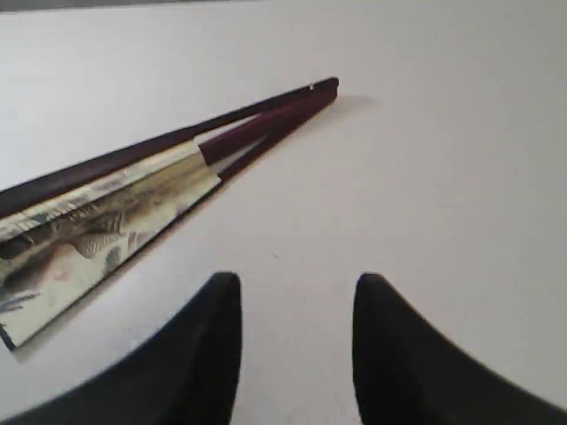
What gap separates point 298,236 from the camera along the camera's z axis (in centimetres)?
41.4

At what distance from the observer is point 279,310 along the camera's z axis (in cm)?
38.9

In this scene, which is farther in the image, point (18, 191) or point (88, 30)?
point (88, 30)

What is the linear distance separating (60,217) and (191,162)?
0.111 metres

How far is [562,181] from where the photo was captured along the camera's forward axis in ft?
1.374

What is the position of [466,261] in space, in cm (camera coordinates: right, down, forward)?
(13.5, 3.6, 39.3)

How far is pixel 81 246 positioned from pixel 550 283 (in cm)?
35.4

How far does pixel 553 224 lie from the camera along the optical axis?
1.316 feet

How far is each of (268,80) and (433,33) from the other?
0.173 meters

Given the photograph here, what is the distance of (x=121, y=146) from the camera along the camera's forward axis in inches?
19.09

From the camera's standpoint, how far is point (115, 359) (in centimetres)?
38.6

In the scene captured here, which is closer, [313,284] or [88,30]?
[313,284]

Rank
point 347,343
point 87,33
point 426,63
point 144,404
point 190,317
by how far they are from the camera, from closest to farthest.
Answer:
point 144,404, point 190,317, point 347,343, point 426,63, point 87,33

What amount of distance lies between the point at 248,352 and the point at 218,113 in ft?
0.735

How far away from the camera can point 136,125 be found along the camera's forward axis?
497 millimetres

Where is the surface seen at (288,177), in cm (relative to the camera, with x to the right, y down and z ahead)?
(0.4, -2.9, 44.5)

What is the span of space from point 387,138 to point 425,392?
40.6cm

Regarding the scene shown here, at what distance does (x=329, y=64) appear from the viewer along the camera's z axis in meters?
0.515

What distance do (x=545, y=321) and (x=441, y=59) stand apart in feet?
0.860

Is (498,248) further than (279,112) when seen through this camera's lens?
No

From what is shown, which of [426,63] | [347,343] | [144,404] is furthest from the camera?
[426,63]

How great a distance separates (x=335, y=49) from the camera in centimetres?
52.5

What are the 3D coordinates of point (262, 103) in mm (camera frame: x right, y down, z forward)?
(-19, -98, 473)
